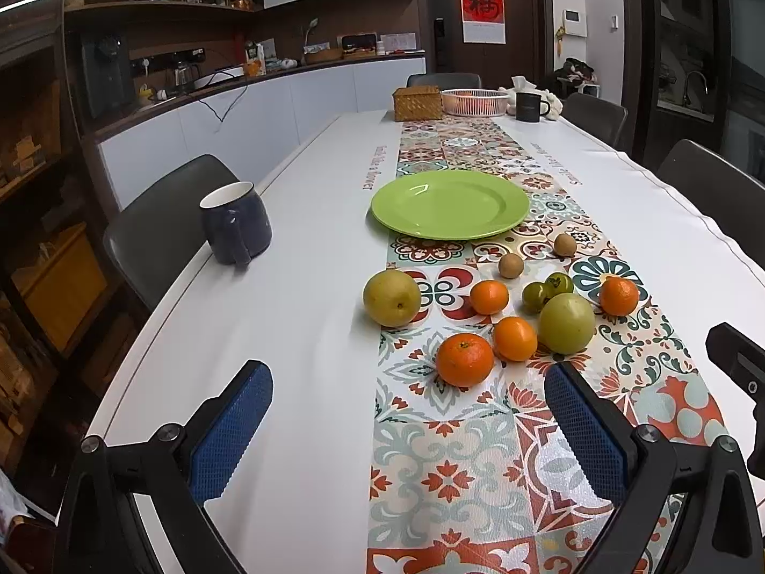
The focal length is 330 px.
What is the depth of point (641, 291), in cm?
29.8
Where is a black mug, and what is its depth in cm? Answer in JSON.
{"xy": [526, 101], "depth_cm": 93.8}
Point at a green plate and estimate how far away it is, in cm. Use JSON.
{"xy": [455, 206], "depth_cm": 46.5}
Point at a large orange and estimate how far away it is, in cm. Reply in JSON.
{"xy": [464, 356], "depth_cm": 22.1}
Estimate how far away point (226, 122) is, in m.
1.178
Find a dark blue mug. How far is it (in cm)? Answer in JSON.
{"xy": [234, 216], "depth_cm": 35.3}
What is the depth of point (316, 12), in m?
1.741
